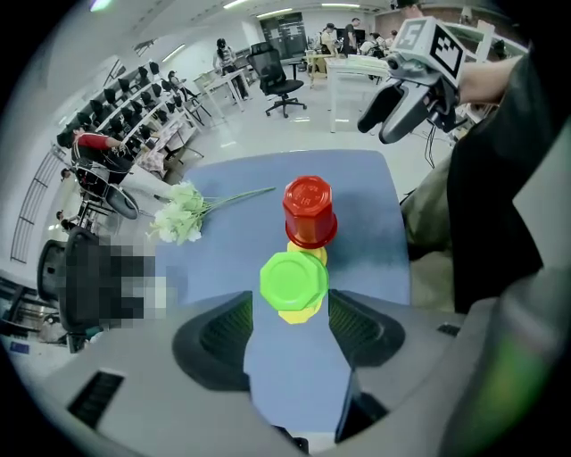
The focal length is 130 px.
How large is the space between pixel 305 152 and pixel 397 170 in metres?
1.415

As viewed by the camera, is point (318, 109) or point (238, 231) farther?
point (318, 109)

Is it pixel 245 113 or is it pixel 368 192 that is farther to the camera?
pixel 245 113

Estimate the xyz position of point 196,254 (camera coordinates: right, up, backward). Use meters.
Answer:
(-0.242, -0.072, -0.307)

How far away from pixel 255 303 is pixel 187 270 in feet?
0.689

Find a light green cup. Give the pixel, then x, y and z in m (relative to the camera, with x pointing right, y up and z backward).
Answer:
[294, 279], at (0.004, -0.038, -0.093)

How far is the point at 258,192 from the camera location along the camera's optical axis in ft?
1.108

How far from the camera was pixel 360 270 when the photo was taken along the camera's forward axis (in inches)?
9.03

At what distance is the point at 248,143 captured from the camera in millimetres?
1706

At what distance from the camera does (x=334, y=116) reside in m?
1.280

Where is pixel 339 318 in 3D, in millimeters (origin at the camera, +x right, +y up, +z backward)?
(32, -58, -73)

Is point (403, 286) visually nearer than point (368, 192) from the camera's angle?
Yes

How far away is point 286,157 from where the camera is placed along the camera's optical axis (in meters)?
0.365

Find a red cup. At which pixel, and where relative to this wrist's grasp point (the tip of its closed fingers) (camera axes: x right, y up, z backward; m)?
(308,210), offset (0.009, 0.069, -0.008)

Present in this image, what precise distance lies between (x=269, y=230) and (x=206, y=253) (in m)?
0.175

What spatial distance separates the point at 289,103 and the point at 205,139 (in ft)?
5.496

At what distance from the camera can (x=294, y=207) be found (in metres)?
0.121

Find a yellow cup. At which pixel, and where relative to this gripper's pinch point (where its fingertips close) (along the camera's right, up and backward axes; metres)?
[296, 316], offset (0.001, -0.062, -0.046)

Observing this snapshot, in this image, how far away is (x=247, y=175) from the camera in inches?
14.48

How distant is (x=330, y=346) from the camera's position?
18.9 centimetres
